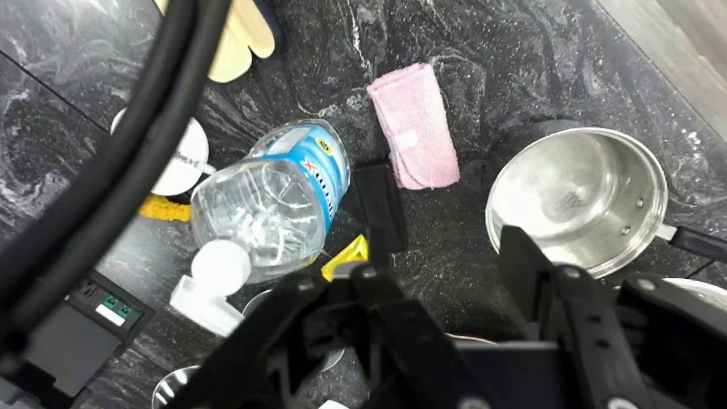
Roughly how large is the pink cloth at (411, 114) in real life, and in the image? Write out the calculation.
Physical size ≈ 14.5 cm
Edge pixels: (397, 70), (434, 186)
Apparent size = √((434 - 397)² + (186 - 70)²) = 122 px
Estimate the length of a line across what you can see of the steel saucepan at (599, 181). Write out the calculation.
Physical size ≈ 16.0 cm
Edge pixels: (593, 128), (611, 272)
Apparent size = √((611 - 593)² + (272 - 128)²) = 145 px
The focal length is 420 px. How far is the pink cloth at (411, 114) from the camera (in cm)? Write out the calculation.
Depth = focal length · physical size / apparent size = 420 · 14.5 / 122 = 49.9 cm
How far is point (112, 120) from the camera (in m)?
0.554
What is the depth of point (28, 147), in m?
0.585
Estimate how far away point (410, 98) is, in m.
0.479
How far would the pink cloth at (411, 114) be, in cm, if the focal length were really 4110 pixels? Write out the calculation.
Depth = focal length · physical size / apparent size = 4110 · 14.5 / 122 = 488.5 cm
